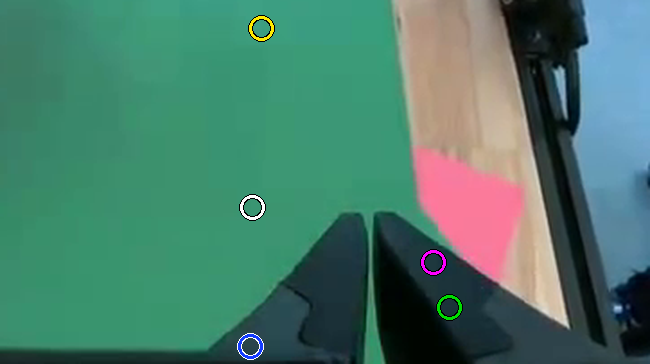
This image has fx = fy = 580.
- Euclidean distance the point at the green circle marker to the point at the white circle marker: 7.1 in
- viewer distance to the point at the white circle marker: 9.6 in
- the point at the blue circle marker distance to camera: 2.4 in
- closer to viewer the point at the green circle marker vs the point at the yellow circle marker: the point at the green circle marker
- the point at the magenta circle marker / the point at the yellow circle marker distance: 9.0 in
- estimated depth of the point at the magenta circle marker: 3.3 in
